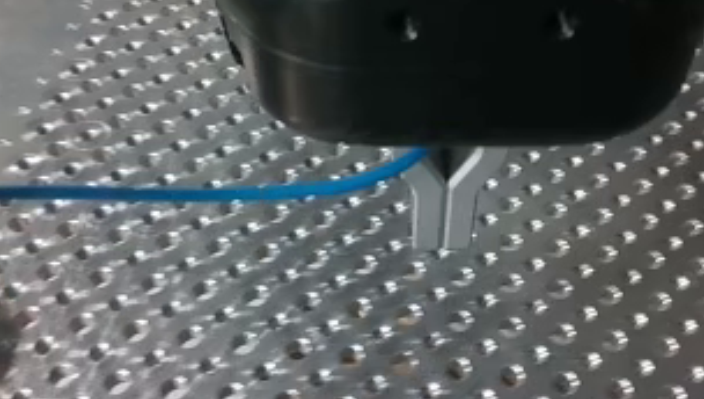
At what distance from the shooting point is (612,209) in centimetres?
30.7

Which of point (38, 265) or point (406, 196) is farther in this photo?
point (406, 196)

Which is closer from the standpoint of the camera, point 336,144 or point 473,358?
point 473,358

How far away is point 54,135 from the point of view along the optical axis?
319 millimetres

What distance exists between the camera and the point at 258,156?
31.7 cm

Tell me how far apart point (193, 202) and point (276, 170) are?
3.8cm

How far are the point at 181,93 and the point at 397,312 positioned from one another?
15.1cm

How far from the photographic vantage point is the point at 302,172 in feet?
1.024

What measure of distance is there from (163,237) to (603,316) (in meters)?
0.179

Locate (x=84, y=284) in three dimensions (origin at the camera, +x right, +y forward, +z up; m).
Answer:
(-0.102, 0.276, -0.032)

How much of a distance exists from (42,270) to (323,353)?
11.4 centimetres

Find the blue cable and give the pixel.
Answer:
[177,193]

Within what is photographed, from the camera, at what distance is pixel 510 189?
31.2 centimetres

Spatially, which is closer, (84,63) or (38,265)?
(38,265)

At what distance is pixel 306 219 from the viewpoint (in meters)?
0.298

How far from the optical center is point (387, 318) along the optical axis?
10.72 inches

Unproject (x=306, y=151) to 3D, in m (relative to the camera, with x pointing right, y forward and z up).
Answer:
(-0.020, 0.319, 0.022)

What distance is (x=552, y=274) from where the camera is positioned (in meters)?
0.286
